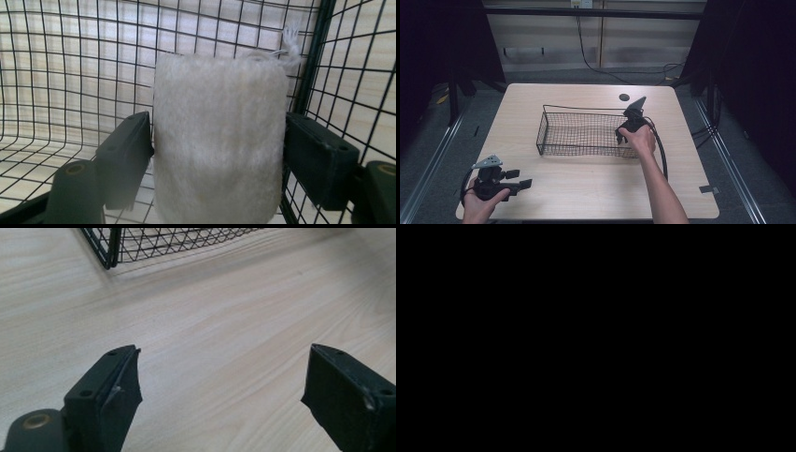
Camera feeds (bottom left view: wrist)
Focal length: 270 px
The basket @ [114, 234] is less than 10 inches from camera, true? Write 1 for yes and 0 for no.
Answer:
1
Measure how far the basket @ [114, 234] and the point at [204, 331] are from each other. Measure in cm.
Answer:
Roughly 9.0 centimetres.
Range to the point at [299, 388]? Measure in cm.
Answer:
Roughly 20.5 centimetres.
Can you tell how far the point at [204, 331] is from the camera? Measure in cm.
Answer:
Roughly 20.2 centimetres.
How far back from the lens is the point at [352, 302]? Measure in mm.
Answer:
Roughly 288 millimetres.
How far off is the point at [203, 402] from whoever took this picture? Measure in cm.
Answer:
Roughly 17.3 centimetres.
